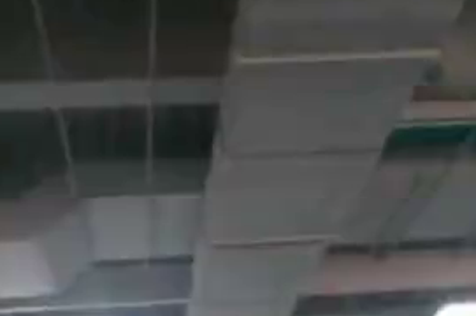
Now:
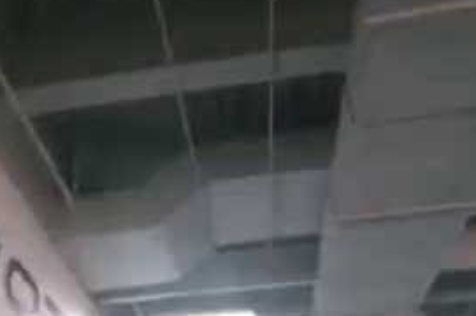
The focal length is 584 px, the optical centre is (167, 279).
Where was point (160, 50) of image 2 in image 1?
[41, 63]
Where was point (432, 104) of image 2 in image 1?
[295, 143]
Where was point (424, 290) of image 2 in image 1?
[286, 313]
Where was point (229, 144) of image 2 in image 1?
[108, 162]
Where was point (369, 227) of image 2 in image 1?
[238, 252]
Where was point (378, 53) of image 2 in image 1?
[246, 92]
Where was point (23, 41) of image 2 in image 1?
out of view
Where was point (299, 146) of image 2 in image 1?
[176, 170]
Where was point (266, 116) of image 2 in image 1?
[144, 139]
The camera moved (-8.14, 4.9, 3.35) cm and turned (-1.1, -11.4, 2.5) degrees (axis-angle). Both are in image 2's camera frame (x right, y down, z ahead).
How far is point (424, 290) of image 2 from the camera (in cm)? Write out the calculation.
Same point in image 1: (286, 313)
Lens distortion: small
Corrected for the turn = (286, 313) rotated by (1.1, 11.4, -2.5) degrees = (415, 295)
Shift in x = 415 − 424 = -9 px, too small to triangulate
Depth by eye ≈ 580.1 cm
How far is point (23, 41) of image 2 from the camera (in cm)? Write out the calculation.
Same point in image 1: out of view, so can't triangulate
Depth by eye ≈ 442.1 cm
